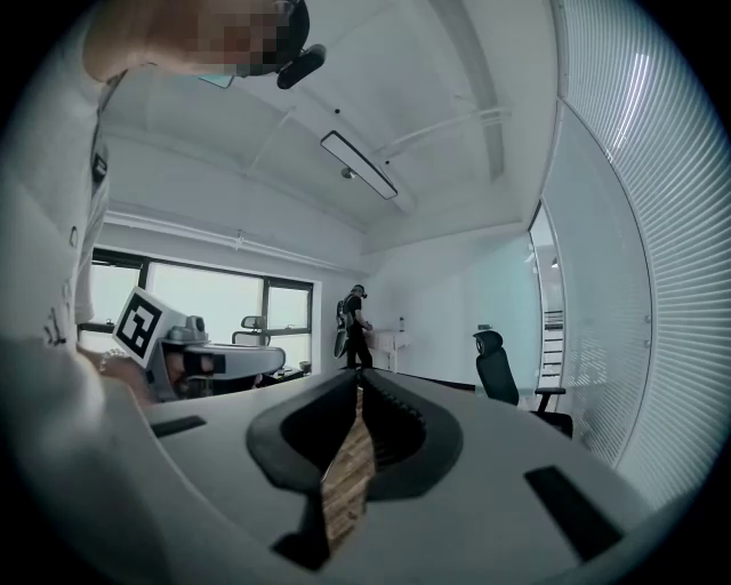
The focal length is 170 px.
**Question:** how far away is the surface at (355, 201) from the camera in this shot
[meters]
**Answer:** about 3.07 m

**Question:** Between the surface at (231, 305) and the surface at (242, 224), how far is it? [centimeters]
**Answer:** about 118 cm

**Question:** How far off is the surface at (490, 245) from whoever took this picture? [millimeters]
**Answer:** about 2242 mm

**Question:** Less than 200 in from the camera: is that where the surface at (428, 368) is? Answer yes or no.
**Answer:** yes

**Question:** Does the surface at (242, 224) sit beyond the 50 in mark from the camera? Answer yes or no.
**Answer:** yes

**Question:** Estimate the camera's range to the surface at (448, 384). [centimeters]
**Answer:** about 242 cm

